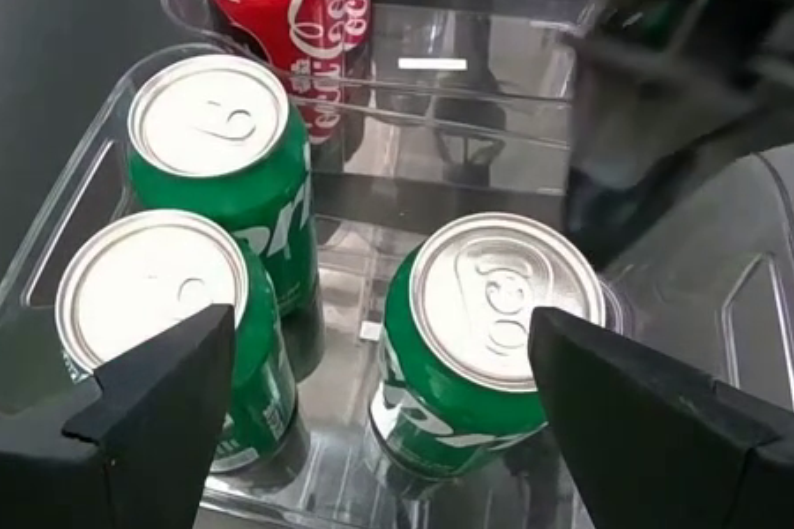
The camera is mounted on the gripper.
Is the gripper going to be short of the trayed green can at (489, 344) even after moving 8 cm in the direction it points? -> no
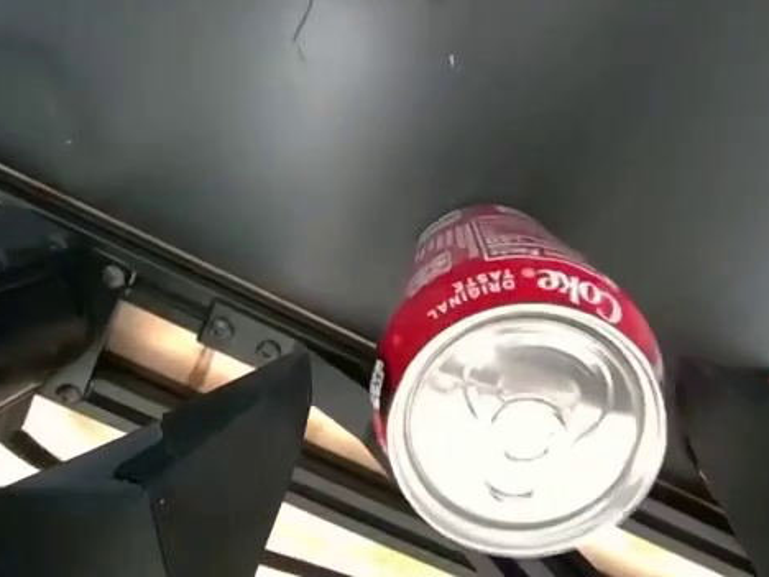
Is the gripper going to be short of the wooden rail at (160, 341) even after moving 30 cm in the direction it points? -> no
